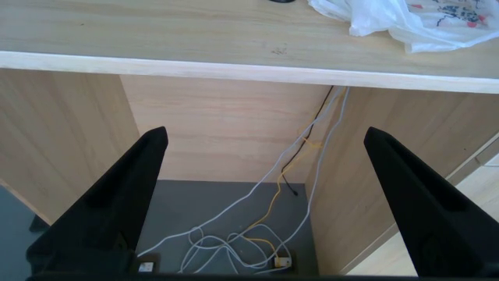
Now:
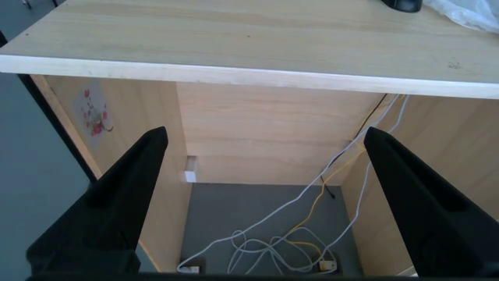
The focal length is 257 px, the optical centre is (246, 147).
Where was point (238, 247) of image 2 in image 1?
[194, 244]
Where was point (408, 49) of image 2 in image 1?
[242, 36]
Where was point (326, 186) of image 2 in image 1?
[287, 183]
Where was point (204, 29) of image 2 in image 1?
[40, 18]
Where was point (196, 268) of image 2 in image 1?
[150, 264]
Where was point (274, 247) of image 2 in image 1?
[231, 243]
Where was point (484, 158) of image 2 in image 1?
hidden
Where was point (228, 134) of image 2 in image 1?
[181, 131]
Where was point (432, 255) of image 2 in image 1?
on the gripper
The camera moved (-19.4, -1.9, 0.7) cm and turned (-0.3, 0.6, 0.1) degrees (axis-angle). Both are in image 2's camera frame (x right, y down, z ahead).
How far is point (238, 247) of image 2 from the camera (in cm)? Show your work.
Match in image 1: (194, 244)
Lens distortion: small
Without the rotation = (194, 244) rotated by (0.3, -0.6, -0.1) degrees = (191, 243)
Shift in x = 191 - 238 = -47 px
Pixels from centre = 191 - 246 = -55 px
Depth = (focal length · move right - pixels from centre · move ahead) / shift = (257 · (-19.4) - (-55) · 0.7) / (-47) = (-4985.8 - (-38.5)) / (-47) = -4947.3 / (-47) = 105.3 cm
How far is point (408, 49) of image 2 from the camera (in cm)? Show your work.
Match in image 1: (242, 36)
Lens distortion: small
Without the rotation = (242, 36) rotated by (0.3, -0.6, -0.1) degrees = (239, 34)
Shift in x = 239 - 408 = -169 px
Pixels from centre = 239 - 246 = -7 px
Depth = (focal length · move right - pixels from centre · move ahead) / shift = (257 · (-19.4) - (-7) · 0.7) / (-169) = (-4985.8 - (-4.9)) / (-169) = -4980.9 / (-169) = 29.5 cm
